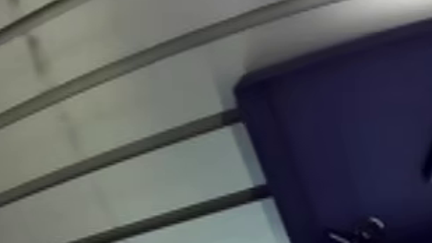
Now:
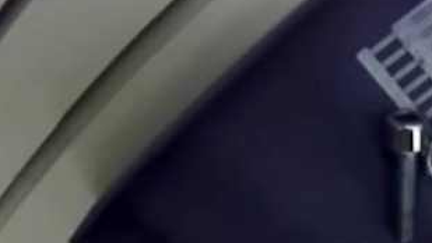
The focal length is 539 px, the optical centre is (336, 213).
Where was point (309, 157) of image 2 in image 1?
[399, 106]
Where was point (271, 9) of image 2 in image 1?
[419, 10]
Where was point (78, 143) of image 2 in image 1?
[254, 31]
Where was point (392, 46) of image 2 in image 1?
out of view
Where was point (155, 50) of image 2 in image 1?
out of view
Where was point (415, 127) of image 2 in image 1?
out of view
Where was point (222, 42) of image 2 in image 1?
[381, 15]
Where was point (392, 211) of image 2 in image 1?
out of view
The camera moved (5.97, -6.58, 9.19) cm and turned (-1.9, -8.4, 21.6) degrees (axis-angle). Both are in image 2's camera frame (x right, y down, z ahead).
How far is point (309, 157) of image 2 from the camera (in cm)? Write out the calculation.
Same point in image 1: (399, 106)
Lens distortion: small
Corrected for the turn = (399, 106) rotated by (1.9, 8.4, -21.6) degrees = (431, 54)
Disparity in x = 431 - 309 = 122 px
Pixels from centre = 431 - 336 = 95 px
Depth = (focal length * move right - pixels from centre * move ahead) / disparity = (539 * 5.97 - 95 * 9.19) / 122 = (3217.83 - 873.05) / 122 = 2344.78 / 122 = 19.2 cm
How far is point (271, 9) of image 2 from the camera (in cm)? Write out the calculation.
Same point in image 1: (419, 10)
Lens distortion: too large to triangulate
Depth by eye: about 17.3 cm
